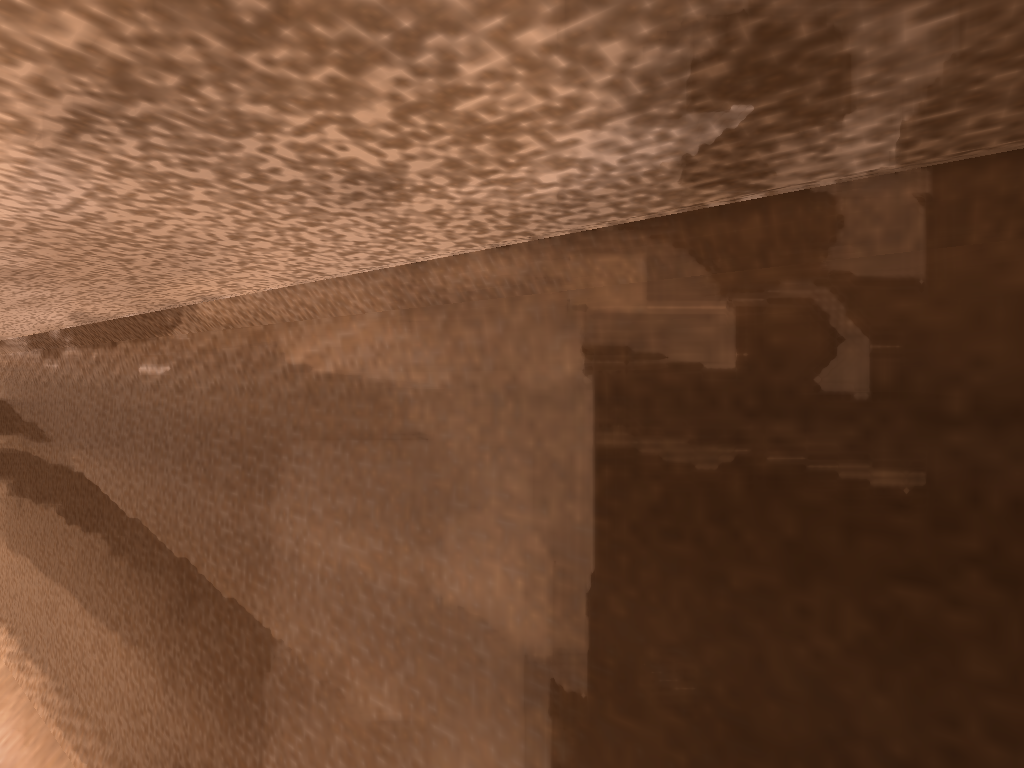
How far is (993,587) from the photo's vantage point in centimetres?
15.5

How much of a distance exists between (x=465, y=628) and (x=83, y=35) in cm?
26.8

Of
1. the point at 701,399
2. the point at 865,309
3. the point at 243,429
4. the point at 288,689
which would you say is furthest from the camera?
the point at 243,429

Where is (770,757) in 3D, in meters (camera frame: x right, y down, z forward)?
(0.092, 0.133, 0.188)

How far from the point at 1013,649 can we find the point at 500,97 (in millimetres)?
202

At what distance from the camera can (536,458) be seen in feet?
0.832

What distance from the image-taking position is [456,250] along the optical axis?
211 mm

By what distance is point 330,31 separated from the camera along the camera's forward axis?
3.33 inches

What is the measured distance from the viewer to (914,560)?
0.166 m

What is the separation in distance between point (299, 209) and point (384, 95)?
7.8 centimetres

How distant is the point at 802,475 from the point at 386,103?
174 mm

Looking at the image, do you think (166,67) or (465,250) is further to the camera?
(465,250)

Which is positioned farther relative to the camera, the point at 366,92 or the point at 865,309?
the point at 865,309

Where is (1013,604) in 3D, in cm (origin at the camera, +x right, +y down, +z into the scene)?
(14.4, 6.3, 15.2)

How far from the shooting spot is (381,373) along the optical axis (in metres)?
0.319

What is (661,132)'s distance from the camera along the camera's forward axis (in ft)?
0.371

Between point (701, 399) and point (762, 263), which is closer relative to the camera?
point (762, 263)

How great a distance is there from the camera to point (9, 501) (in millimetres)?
895

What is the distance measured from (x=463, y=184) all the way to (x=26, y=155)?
0.110 m

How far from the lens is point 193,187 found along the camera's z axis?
152mm

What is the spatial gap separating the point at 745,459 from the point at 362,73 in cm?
17.4

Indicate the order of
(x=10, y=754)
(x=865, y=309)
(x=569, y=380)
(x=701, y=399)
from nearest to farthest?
(x=865, y=309)
(x=701, y=399)
(x=569, y=380)
(x=10, y=754)

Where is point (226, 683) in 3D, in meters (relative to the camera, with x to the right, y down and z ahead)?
(-0.229, 0.240, 0.426)
